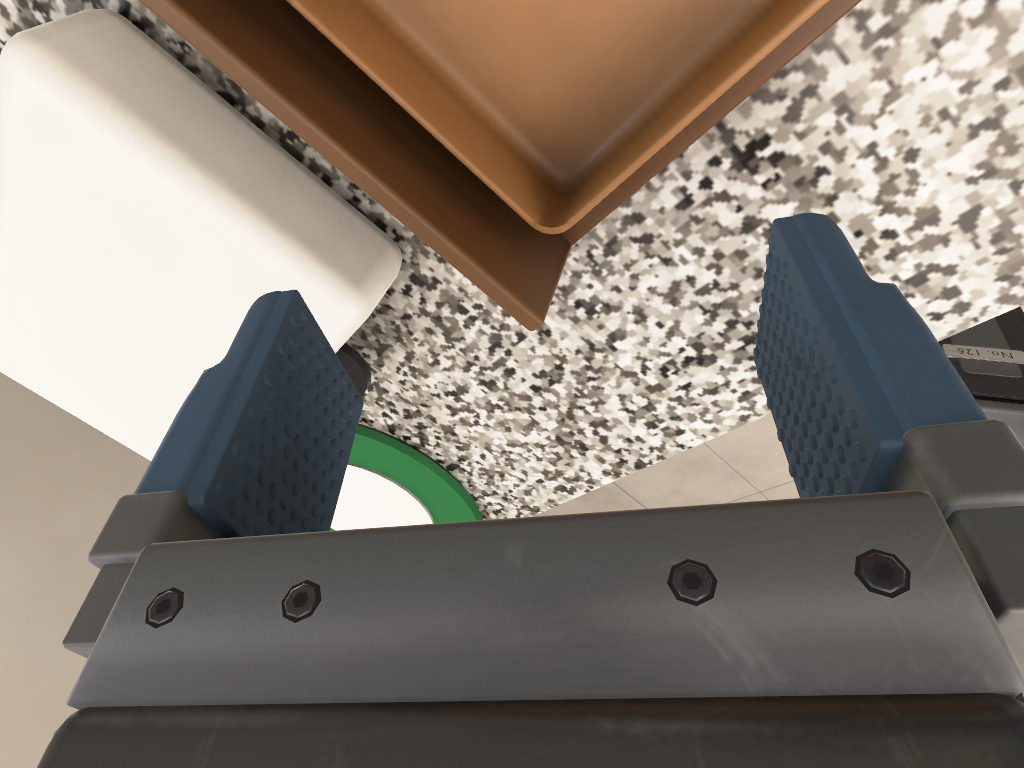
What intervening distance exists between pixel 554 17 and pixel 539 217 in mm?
60

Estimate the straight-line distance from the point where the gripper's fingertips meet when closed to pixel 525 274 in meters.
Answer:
0.086

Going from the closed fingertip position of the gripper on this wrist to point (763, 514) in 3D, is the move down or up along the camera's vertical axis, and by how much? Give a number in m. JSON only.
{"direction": "down", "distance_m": 0.027}

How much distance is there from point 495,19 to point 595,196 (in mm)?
65

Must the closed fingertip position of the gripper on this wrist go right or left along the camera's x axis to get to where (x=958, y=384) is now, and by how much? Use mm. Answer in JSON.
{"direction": "right", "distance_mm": 53}

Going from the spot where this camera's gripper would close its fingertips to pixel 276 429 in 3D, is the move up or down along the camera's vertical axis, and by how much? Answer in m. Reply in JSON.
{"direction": "down", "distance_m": 0.022}

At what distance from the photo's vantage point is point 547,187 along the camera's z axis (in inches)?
8.55

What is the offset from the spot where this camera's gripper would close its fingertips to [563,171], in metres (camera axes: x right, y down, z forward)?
(0.014, -0.065, 0.087)

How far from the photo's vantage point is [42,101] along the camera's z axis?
7.93 inches

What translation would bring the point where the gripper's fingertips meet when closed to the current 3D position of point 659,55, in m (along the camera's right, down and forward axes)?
(0.041, -0.089, 0.053)

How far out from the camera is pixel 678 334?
0.875 feet

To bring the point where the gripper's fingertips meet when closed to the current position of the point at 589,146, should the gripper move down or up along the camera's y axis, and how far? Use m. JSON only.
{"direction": "up", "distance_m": 0.071}

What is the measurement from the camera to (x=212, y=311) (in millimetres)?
255

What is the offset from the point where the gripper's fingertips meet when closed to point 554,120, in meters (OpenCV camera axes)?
(0.010, -0.079, 0.076)

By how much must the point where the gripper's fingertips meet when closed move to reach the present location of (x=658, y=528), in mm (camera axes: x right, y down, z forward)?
(11, 29, -66)

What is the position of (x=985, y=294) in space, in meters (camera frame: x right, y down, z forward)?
(0.175, -0.033, 0.218)

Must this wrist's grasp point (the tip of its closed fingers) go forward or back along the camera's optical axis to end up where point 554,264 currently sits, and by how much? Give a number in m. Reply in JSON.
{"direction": "forward", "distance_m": 0.097}

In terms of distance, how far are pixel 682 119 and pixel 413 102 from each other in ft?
0.272

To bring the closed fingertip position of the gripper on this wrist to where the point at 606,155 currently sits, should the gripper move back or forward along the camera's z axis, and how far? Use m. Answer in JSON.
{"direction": "forward", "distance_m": 0.077}

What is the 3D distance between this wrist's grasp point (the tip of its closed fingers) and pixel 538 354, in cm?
16.7
